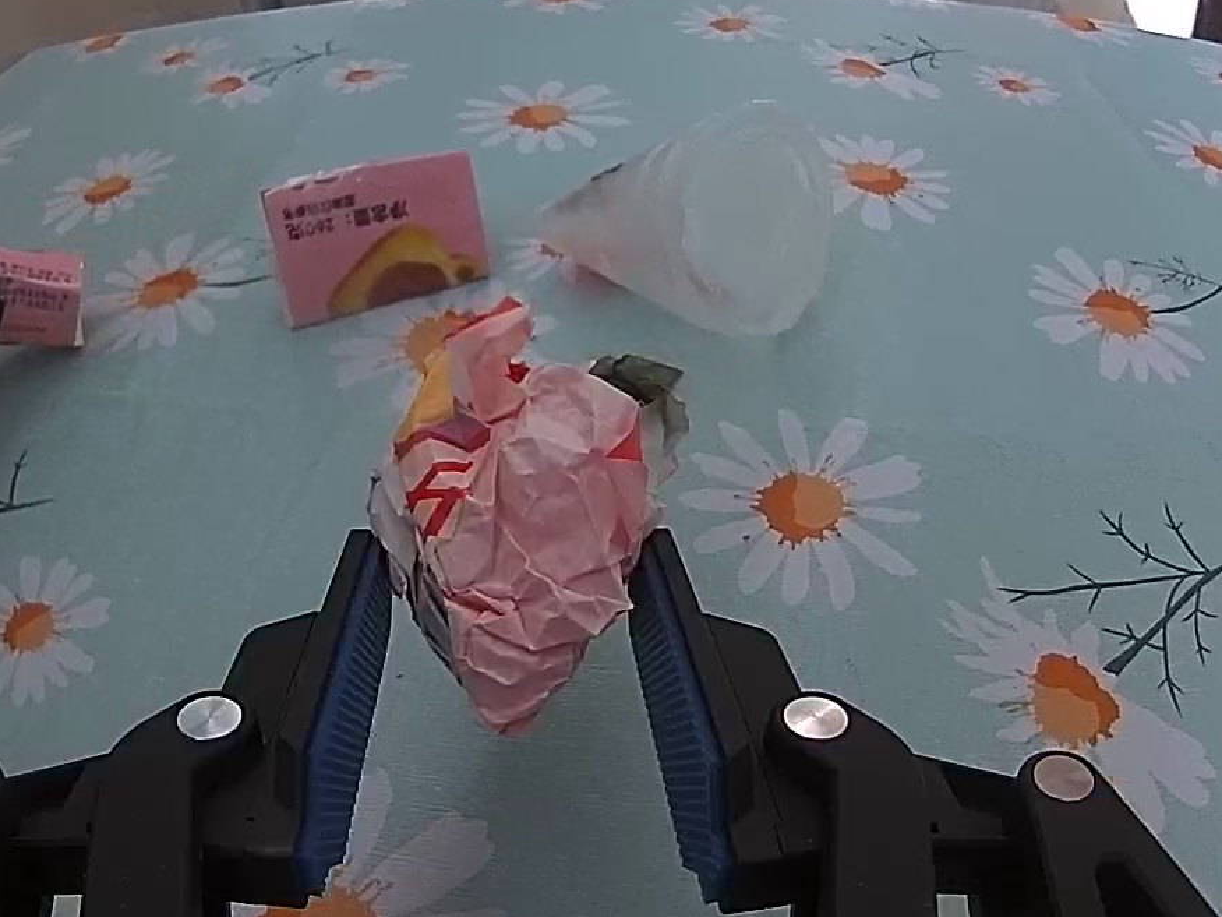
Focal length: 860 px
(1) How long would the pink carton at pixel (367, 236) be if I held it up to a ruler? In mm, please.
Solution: Roughly 60 millimeters.
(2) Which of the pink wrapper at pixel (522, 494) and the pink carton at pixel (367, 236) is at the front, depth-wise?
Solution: The pink wrapper is closer to the camera.
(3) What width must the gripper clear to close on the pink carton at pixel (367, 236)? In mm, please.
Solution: Just about 41 millimeters.
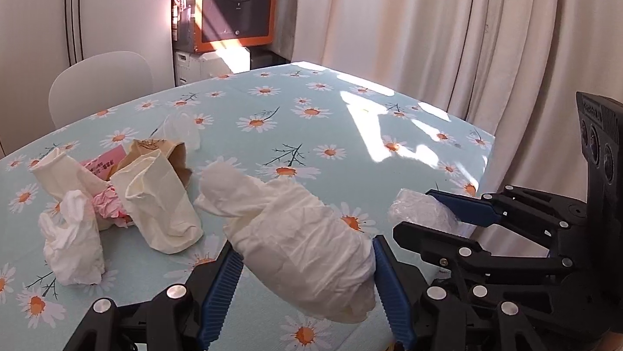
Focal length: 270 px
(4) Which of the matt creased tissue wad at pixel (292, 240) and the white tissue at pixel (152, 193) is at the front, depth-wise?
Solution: The matt creased tissue wad is closer to the camera.
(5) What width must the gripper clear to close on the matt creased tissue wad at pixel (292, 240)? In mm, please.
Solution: Just about 39 millimeters.
